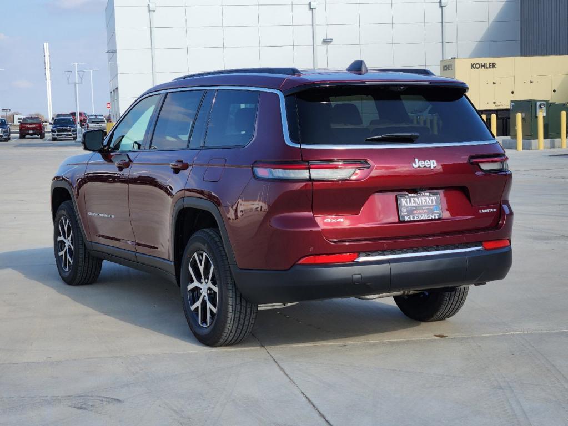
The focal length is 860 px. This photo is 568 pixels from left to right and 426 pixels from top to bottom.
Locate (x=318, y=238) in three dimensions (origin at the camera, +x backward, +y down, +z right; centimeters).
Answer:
(-482, 14, 19)

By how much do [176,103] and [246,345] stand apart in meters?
1.89

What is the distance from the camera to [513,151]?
2898cm

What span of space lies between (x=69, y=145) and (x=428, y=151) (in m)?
50.2

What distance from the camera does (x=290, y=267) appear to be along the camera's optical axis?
4879mm

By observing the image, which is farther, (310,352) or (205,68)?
(205,68)

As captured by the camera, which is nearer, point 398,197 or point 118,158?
point 398,197

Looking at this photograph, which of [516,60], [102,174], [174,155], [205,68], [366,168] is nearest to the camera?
[366,168]

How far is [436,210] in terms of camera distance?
5.13 metres

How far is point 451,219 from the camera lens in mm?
5176

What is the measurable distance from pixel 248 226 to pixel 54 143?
54.8m

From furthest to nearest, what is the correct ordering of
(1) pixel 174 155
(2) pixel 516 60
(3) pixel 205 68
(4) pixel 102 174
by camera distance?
(3) pixel 205 68, (2) pixel 516 60, (4) pixel 102 174, (1) pixel 174 155

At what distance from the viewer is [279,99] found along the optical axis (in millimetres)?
5113

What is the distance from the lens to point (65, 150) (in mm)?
43562

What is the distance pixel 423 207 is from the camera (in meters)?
5.09

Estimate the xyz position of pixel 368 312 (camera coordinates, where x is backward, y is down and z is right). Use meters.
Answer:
(-6.55, 0.76, 0.65)

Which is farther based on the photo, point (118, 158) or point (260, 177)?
point (118, 158)

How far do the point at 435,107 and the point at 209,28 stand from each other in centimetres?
5023

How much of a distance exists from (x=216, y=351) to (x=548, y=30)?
50.1 metres

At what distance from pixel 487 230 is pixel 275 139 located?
147 cm

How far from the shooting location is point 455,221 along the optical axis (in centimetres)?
518

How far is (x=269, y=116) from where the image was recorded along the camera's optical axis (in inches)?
201

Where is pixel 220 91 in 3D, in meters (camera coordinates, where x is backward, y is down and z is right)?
(-5.78, -0.82, -0.43)
